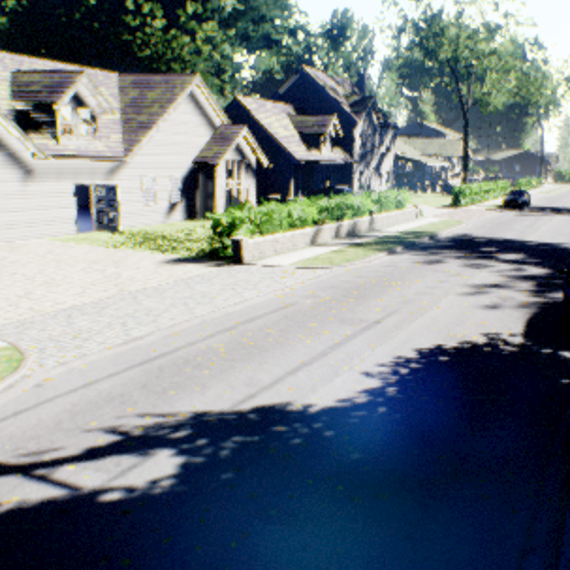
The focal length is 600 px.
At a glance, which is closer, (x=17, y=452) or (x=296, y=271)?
(x=17, y=452)

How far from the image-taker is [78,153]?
1114 inches

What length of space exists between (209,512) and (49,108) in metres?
23.7

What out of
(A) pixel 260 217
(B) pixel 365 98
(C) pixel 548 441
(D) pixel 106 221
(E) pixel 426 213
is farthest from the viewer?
(B) pixel 365 98

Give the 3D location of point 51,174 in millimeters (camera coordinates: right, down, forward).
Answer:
(-9542, -4655, 27471)

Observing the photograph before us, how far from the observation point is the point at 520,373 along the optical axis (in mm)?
11374

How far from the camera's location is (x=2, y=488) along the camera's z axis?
786cm

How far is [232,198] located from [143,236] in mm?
12404

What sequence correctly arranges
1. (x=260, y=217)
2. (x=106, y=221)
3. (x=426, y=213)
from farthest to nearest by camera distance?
(x=426, y=213)
(x=106, y=221)
(x=260, y=217)

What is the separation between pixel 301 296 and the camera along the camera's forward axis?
17545 mm

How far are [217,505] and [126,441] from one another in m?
2.22

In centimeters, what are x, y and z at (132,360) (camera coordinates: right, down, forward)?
(-283, 146, 1226)

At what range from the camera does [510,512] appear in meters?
6.85

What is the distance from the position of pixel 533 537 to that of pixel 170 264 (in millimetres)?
17559

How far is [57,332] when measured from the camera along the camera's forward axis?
13962mm

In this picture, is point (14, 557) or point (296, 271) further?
point (296, 271)

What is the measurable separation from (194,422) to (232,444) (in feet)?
3.26

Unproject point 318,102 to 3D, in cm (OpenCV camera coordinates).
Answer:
(330, -1625, 5416)

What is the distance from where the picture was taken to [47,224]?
27.6m

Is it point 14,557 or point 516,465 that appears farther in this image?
point 516,465

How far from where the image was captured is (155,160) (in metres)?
32.5

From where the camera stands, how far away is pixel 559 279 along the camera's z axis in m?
20.5

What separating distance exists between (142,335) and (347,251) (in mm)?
13045
